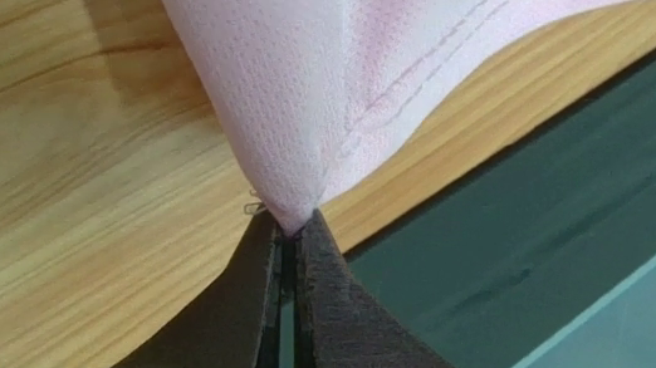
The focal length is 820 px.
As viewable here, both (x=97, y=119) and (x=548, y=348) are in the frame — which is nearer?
(x=97, y=119)

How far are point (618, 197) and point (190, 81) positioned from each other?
0.19 m

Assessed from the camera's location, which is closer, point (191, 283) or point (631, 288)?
point (191, 283)

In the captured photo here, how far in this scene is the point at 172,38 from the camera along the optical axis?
0.14 meters

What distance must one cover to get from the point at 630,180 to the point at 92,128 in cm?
20.7

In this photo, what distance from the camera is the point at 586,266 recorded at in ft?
1.01

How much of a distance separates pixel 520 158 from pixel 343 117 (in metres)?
0.10

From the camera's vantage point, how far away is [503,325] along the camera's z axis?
292mm

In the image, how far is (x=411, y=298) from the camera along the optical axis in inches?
9.60

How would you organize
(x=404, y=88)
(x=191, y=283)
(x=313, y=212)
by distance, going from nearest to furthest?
1. (x=313, y=212)
2. (x=404, y=88)
3. (x=191, y=283)

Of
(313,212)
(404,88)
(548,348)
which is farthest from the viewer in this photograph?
(548,348)

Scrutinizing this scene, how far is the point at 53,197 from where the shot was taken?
0.478 ft

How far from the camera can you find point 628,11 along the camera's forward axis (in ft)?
0.74

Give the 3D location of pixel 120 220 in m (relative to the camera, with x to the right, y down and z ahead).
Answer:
(-0.041, 0.007, 0.159)

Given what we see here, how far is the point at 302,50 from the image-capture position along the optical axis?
137 millimetres

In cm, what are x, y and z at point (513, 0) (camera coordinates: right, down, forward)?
(4.0, -4.0, 17.7)

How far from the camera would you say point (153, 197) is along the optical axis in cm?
16.0

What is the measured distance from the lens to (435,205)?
0.731 ft

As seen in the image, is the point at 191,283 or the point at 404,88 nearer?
the point at 404,88

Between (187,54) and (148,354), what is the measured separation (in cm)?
7.4

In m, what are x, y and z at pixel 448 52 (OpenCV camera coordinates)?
(0.024, -0.027, 0.167)

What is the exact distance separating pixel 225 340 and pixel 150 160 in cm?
7.4

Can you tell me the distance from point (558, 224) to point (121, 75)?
178 millimetres
